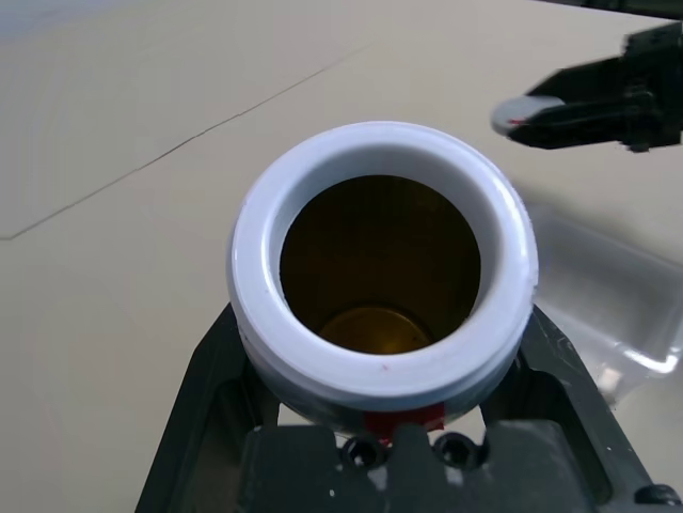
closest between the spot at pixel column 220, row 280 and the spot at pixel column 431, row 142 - The spot at pixel column 431, row 142
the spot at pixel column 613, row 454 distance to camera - 6 cm
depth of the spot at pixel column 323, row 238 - 10 cm
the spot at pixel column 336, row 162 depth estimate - 9 cm
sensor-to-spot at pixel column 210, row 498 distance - 7 cm
